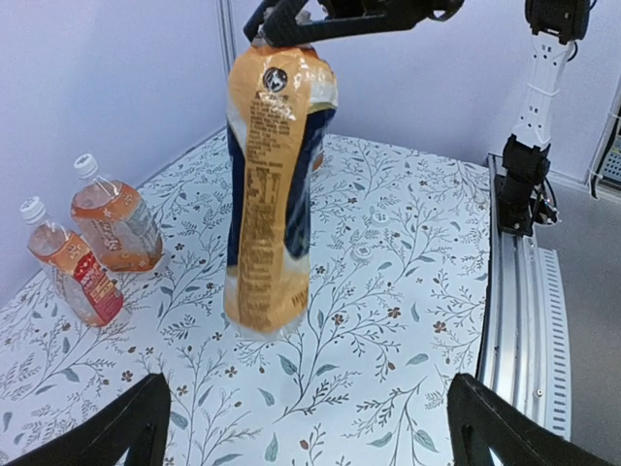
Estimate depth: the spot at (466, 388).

Around 8.3 cm.

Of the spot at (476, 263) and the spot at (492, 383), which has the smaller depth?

The closer one is the spot at (492, 383).

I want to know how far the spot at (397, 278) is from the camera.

45.2 cm or so.

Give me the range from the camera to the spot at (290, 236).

20.4 cm or so.

